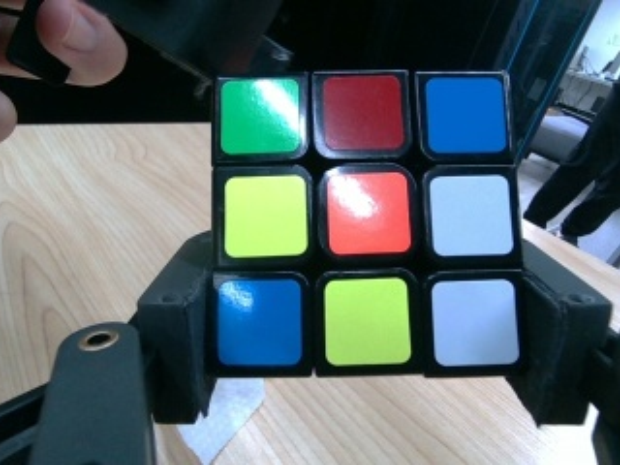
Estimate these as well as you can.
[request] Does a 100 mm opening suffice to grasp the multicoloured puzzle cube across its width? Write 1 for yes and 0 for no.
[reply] 1
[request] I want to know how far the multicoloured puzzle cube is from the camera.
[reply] 74 mm.
